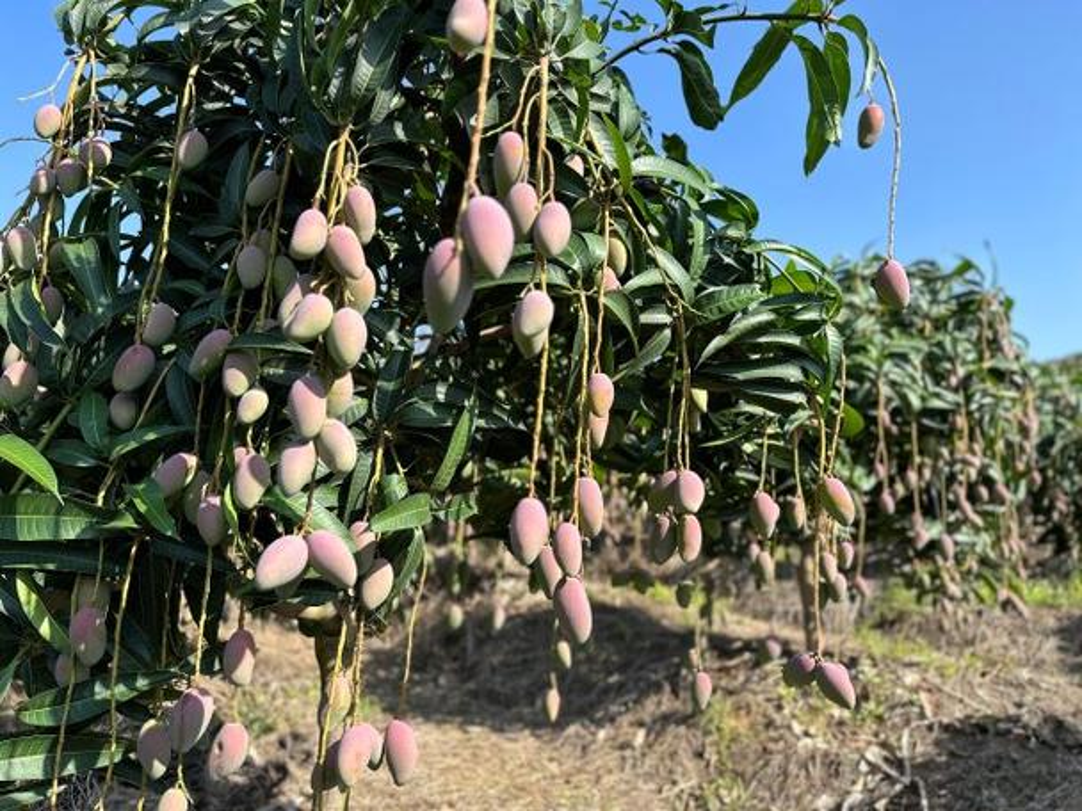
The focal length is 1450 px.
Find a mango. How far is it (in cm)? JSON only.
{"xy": [447, 287], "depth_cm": 139.3}
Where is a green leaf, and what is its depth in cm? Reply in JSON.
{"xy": [88, 698], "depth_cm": 188.1}
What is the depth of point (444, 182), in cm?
214.4
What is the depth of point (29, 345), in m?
1.926
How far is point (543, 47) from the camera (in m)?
1.792
